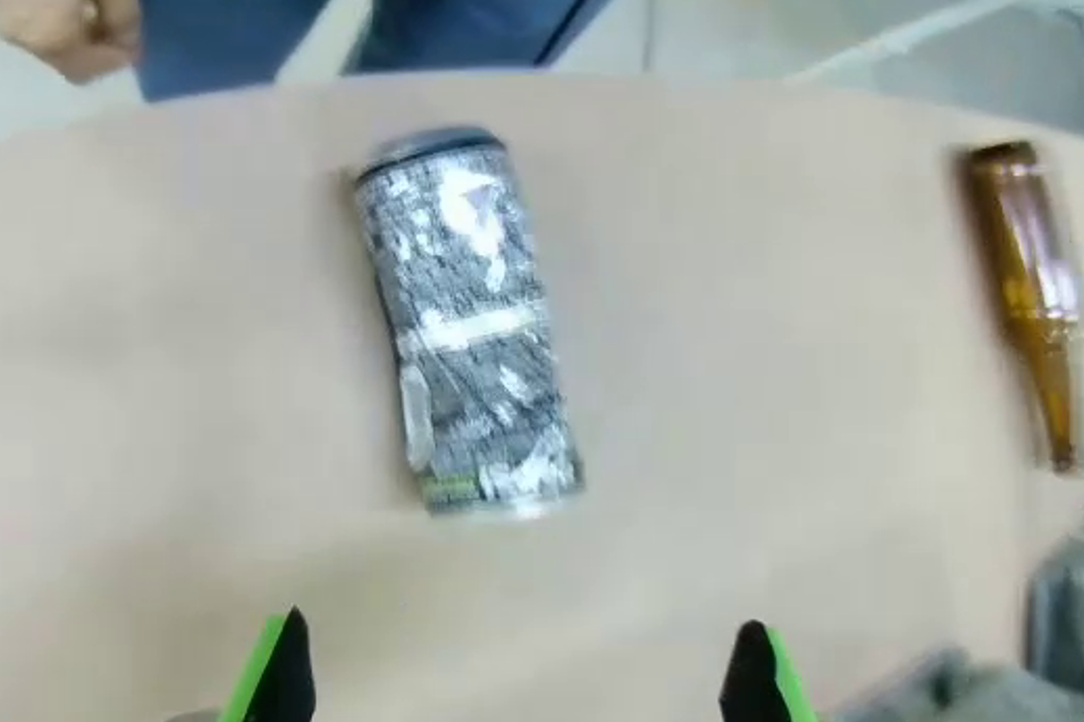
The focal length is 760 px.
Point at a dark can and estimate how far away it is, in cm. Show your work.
Pixel: (436, 193)
Edges: (424, 132), (504, 508)
Apparent size = sqrt((504 - 424)**2 + (508 - 132)**2) = 384 px
Real size ~ 11.1 cm
Distance from the camera = focal length * real size / apparent size = 760 * 11.1 / 384 = 22.0 cm
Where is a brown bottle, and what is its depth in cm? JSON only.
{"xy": [1036, 281], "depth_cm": 33.1}
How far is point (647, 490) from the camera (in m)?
0.283
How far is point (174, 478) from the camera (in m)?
0.227
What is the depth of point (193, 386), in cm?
22.9
